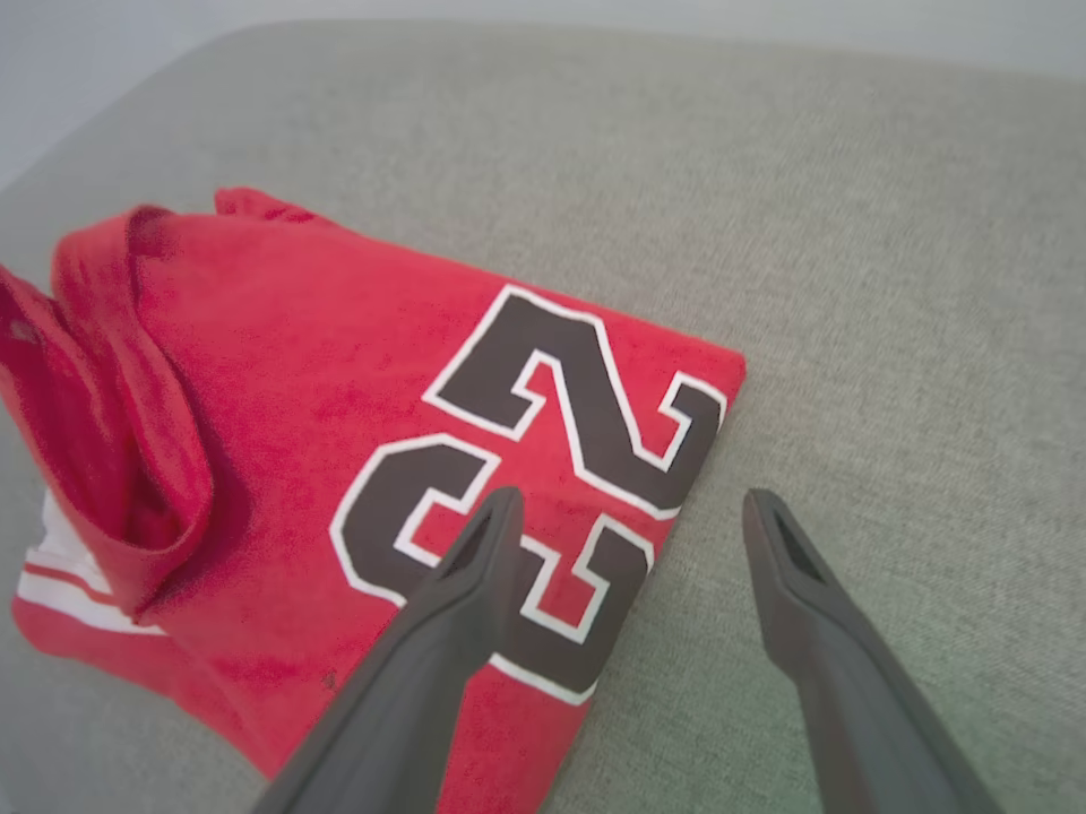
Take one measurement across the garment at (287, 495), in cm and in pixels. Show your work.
Physical size ≈ 14.4 cm
Endpoints: (210, 725), (373, 241)
Size in the image = √((373 - 210)² + (725 - 241)²) = 511 px
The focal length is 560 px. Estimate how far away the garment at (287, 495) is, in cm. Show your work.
Distance = focal length · physical size / size in the image = 560 · 14.4 / 511 = 15.8 cm
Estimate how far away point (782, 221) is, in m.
0.220
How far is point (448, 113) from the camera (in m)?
0.311
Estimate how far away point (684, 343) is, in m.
0.163
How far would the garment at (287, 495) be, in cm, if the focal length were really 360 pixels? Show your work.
Distance = focal length · physical size / size in the image = 360 · 14.4 / 511 = 10.1 cm
